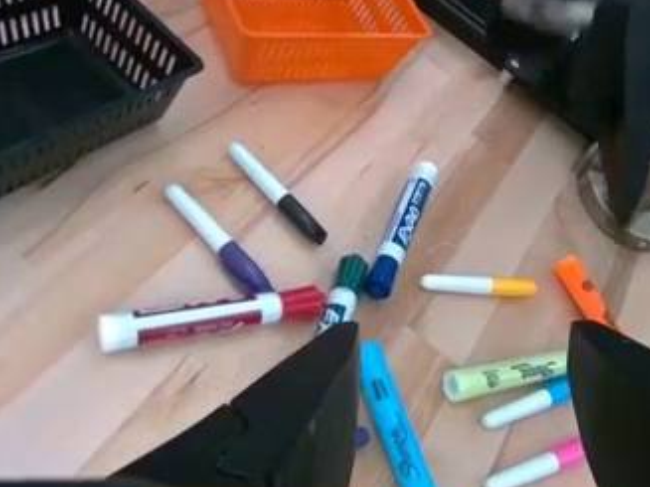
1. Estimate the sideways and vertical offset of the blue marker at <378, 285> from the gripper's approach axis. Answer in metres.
left by 0.032 metres; down by 0.105 metres
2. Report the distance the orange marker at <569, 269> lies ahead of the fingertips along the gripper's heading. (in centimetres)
34.8 centimetres
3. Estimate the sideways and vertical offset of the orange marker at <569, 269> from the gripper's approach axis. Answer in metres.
right by 0.106 metres; down by 0.127 metres
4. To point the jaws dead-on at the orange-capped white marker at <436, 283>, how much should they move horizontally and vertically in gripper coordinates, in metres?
right by 0.005 metres; down by 0.115 metres
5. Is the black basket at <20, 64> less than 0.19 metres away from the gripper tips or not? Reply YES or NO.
NO
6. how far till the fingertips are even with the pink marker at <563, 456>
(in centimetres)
22.8 centimetres
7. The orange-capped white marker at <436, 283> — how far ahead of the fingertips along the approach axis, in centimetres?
29.5 centimetres
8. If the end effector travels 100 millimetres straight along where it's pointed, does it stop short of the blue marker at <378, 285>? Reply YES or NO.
YES
